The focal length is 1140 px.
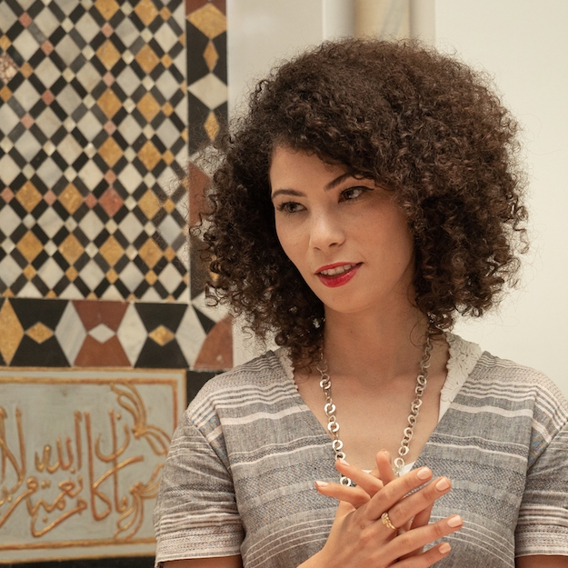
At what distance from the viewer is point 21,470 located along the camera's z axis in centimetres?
331

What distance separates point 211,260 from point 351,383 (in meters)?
0.42

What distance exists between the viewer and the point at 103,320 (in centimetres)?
348

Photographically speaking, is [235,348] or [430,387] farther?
[235,348]

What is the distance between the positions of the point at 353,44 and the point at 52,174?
163 centimetres

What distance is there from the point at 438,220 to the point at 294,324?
325 mm

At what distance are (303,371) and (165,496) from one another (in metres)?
0.34

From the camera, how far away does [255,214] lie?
7.09 ft

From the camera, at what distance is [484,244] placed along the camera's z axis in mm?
2046

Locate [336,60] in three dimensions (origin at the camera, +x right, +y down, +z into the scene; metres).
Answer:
(0.09, -0.39, 2.01)

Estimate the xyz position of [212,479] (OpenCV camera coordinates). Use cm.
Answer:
(-12, 33, 190)

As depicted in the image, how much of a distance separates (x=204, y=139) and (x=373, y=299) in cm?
187

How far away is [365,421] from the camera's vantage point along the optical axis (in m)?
1.94

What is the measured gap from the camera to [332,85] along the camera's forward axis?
193 cm

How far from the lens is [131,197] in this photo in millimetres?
3564

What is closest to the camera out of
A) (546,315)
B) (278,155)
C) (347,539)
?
(347,539)

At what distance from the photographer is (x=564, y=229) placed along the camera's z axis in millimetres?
3257

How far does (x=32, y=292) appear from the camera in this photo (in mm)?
3402

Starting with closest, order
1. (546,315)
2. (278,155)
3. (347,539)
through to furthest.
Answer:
(347,539)
(278,155)
(546,315)

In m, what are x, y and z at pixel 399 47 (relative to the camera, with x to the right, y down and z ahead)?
(0.21, -0.43, 2.07)

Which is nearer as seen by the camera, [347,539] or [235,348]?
[347,539]

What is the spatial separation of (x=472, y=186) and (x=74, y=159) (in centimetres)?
180

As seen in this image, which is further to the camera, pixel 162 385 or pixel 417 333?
pixel 162 385
